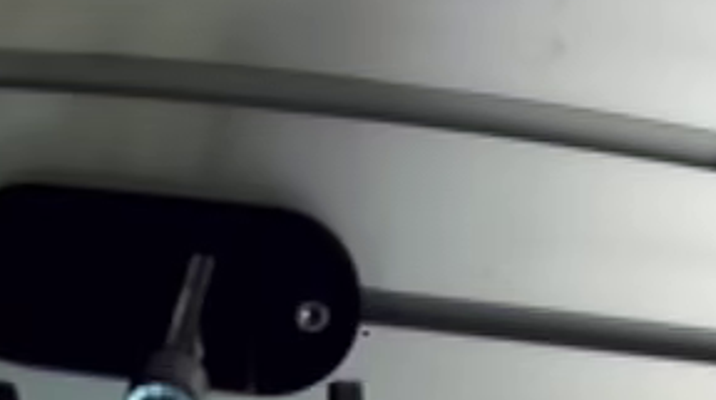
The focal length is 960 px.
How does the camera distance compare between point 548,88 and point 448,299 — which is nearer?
point 548,88

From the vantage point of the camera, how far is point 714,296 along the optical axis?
22.9 centimetres

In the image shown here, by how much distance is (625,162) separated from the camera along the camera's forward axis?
22.1cm

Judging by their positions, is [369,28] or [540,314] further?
[540,314]

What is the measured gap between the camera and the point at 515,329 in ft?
0.78

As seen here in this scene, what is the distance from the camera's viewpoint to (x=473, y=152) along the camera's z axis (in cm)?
22.1

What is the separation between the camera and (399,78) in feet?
0.71

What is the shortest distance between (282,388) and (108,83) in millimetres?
85

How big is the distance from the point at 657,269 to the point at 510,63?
0.06 metres

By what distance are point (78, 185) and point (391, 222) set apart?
7.6 centimetres

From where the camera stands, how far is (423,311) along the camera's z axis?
0.24 metres

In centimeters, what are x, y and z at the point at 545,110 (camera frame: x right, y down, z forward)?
(4.4, -2.2, 22.4)

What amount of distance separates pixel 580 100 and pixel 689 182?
34 millimetres

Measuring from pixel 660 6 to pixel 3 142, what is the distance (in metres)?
0.16

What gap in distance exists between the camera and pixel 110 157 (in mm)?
224

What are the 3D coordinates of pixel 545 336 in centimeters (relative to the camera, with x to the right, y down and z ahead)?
(4.8, 3.4, 23.7)

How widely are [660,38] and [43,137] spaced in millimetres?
148

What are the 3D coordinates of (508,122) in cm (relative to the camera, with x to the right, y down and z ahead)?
(3.6, -1.9, 22.5)

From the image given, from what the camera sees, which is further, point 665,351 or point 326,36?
point 665,351

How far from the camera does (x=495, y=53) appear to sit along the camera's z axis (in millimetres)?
215

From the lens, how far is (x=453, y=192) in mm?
224
